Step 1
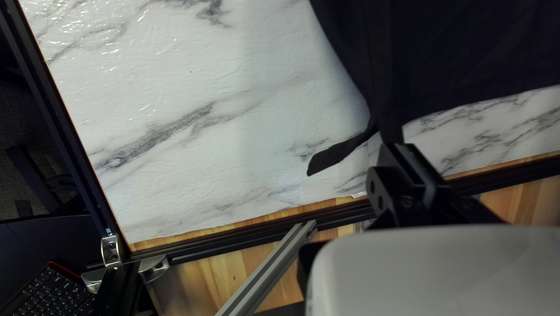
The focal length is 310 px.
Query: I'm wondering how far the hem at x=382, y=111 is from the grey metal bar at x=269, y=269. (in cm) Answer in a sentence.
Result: The hem at x=382, y=111 lies at a distance from the grey metal bar at x=269, y=269 of about 21.1 centimeters.
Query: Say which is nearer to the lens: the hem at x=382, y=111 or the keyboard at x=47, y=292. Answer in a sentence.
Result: Weighing the hem at x=382, y=111 against the keyboard at x=47, y=292 for camera distance, the nearer is the hem.
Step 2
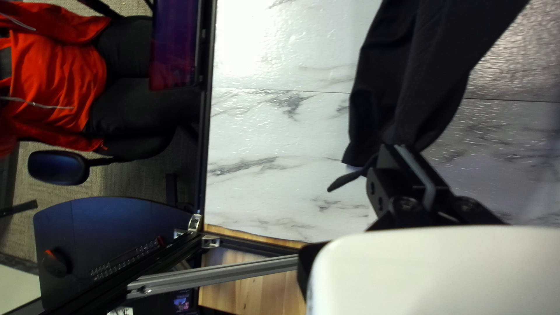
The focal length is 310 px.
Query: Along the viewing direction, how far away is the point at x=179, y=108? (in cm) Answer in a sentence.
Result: Looking through the camera, the point at x=179, y=108 is about 102.8 centimeters away.
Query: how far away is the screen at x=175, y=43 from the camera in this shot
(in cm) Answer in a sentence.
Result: The depth of the screen at x=175, y=43 is 64.0 centimeters.
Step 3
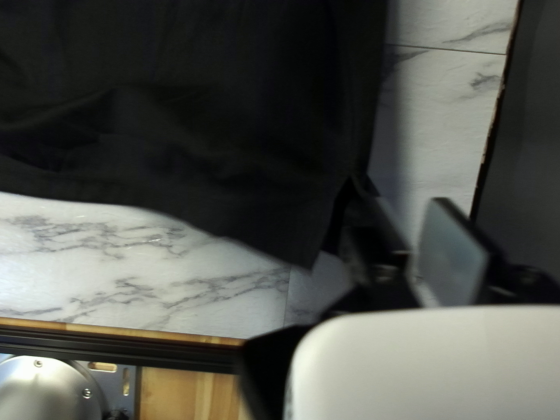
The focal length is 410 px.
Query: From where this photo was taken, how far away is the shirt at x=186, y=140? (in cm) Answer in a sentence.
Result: The depth of the shirt at x=186, y=140 is 33.9 centimeters.
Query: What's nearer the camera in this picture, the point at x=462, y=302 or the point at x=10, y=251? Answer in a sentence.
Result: In the comparison between the point at x=462, y=302 and the point at x=10, y=251, the closer to the camera is the point at x=462, y=302.
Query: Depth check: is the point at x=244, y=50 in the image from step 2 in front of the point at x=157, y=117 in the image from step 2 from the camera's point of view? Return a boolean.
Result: True
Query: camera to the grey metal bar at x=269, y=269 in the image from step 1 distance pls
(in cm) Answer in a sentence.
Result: Looking through the camera, the grey metal bar at x=269, y=269 in the image from step 1 is about 32.4 centimeters away.
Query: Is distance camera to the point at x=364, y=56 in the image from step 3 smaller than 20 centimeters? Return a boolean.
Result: False
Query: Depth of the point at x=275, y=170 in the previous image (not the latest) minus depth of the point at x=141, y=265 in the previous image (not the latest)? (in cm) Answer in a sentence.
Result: From the camera, the point at x=275, y=170 in the previous image (not the latest) is more distant than the point at x=141, y=265 in the previous image (not the latest) by 12.4 centimeters.
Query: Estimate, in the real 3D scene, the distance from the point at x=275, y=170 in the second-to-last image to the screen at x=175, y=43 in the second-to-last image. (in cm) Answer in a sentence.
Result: A straight line from the point at x=275, y=170 in the second-to-last image to the screen at x=175, y=43 in the second-to-last image would be 34.1 centimeters long.
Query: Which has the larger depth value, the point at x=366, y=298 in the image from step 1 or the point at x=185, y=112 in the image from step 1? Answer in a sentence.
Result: Given the point at x=366, y=298 in the image from step 1 and the point at x=185, y=112 in the image from step 1, the farther one from the lens is the point at x=185, y=112 in the image from step 1.
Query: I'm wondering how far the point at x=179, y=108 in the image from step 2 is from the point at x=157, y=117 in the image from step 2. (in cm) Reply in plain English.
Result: Straight-line distance, the point at x=157, y=117 in the image from step 2 to the point at x=179, y=108 in the image from step 2: 8.2 centimeters.
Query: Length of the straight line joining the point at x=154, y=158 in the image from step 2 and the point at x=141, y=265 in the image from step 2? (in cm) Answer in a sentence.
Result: Measured point to point, the point at x=154, y=158 in the image from step 2 and the point at x=141, y=265 in the image from step 2 are 132.7 centimeters apart.
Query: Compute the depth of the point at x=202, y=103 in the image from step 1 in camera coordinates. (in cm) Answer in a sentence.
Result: The depth at the point at x=202, y=103 in the image from step 1 is 31.9 centimeters.
